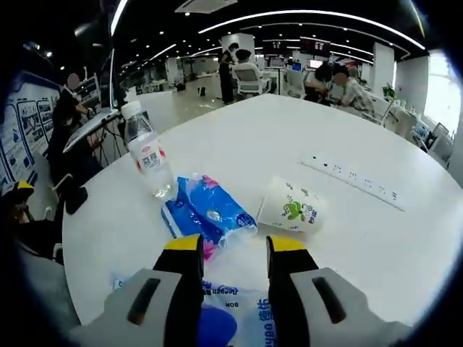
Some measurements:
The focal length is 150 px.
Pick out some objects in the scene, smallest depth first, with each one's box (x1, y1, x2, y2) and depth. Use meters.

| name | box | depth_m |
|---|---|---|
| white paper cup | [258, 177, 326, 233] | 0.167 |
| blue white plastic package | [161, 176, 257, 260] | 0.198 |
| clear plastic bottle | [122, 100, 175, 200] | 0.202 |
| white office chair | [286, 69, 305, 99] | 2.055 |
| computer monitor | [307, 59, 323, 69] | 2.099 |
| white office chair | [233, 62, 271, 95] | 2.298 |
| computer monitor | [270, 57, 284, 67] | 2.729 |

